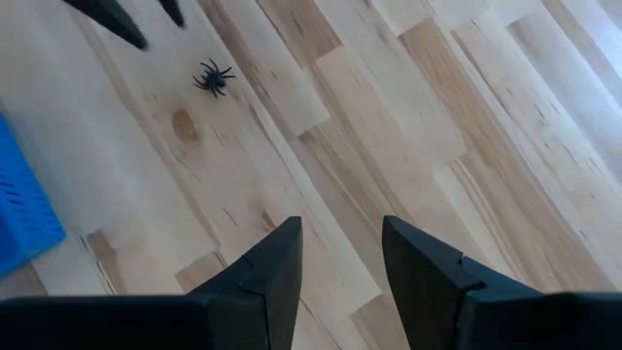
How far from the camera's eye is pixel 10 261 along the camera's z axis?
0.623ft

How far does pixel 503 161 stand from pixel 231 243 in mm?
238

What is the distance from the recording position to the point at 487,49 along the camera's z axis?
0.918 feet

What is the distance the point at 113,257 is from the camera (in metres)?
0.249

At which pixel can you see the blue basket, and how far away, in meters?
(23,210), 0.214 meters

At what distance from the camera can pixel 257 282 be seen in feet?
0.204

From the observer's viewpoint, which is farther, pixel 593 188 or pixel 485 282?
pixel 593 188

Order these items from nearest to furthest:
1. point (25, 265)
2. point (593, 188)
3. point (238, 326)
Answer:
point (238, 326) < point (25, 265) < point (593, 188)

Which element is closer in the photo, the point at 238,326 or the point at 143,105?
the point at 238,326

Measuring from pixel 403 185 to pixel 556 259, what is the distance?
0.141 meters

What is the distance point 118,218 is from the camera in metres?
0.252

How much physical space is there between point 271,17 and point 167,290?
244mm

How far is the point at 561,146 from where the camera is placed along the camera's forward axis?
272 millimetres

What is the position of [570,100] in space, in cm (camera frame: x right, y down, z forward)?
(22.4, -6.6, 27.7)

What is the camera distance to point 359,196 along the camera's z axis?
0.261 meters

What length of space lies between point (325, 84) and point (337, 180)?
8.4 cm

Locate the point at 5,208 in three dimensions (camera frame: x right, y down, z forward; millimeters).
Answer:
(-197, 21, 198)

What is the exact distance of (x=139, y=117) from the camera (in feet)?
0.860
